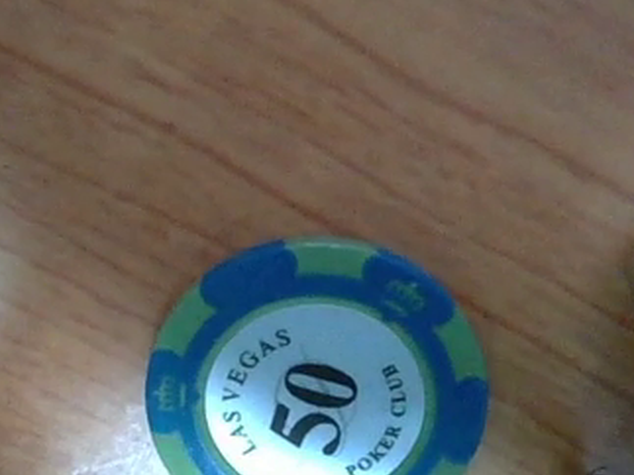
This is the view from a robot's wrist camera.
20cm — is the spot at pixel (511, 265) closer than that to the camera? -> yes
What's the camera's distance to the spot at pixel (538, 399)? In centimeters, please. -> I'd say 9.4cm.
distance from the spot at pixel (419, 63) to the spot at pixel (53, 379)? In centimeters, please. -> Looks like 5.6cm.
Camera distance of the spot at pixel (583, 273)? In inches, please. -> Looks like 3.5in.
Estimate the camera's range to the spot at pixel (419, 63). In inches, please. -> It's roughly 3.3in from the lens.
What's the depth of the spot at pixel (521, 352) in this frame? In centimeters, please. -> Maybe 9.2cm.
